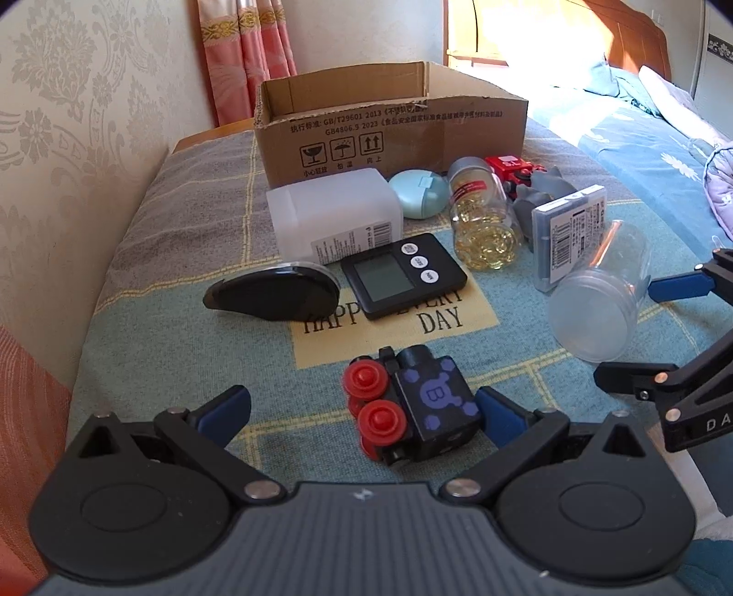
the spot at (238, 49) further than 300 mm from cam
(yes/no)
yes
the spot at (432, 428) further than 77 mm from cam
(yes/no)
yes
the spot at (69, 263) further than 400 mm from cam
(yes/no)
no
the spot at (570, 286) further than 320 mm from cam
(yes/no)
no
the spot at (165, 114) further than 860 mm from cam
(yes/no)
no
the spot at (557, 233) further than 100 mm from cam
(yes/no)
yes
